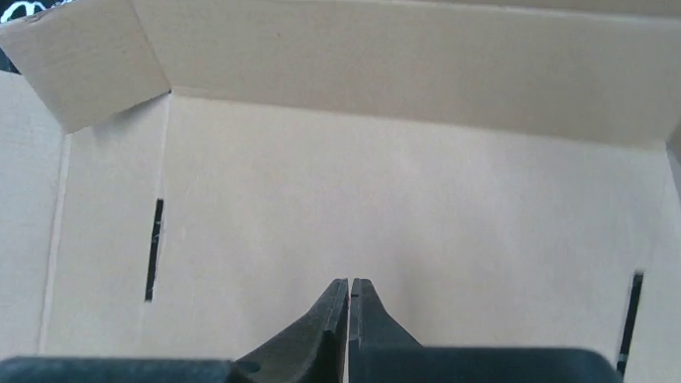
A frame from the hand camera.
The TCP must translate sideways to align with the box at (491,151), by 7 centimeters to the right.
Along the tool axis, the box at (491,151) sits beyond the tool tip by 10 centimeters.
